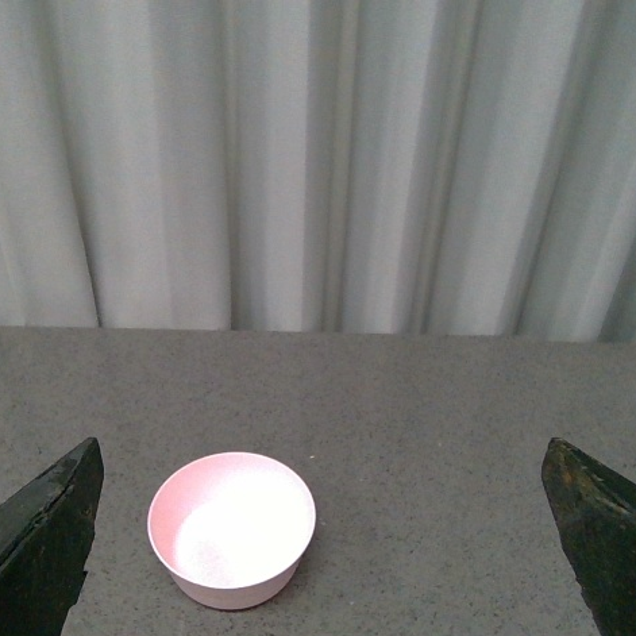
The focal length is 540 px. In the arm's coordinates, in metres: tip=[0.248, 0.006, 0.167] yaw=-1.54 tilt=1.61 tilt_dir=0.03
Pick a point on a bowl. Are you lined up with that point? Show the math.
Bowl: pixel (231, 530)
Where the gripper would land, going straight down: below the picture
Gap right in the picture ≈ -0.044 m
Gap up in the picture ≈ 0.228 m
Picture right, in the arm's axes = (cos(yaw), sin(yaw)) = (cos(-1.54), sin(-1.54)) = (0.031, -1.000)
Picture up, in the arm's axes = (-sin(yaw), cos(yaw)) = (1.000, 0.031)
Move = gap right · picture right + gap up · picture up = -0.044 · (0.031, -1.000) + 0.228 · (1.000, 0.031) = (0.227, 0.051) m
Goal = tip + move = (0.248, 0.006) + (0.227, 0.051) = (0.475, 0.057) m
Distance to move = √(0.227² + 0.051²) = 0.233 m
Lined up (within 0.02 m)? 0.233 ≥ 0.02, so no
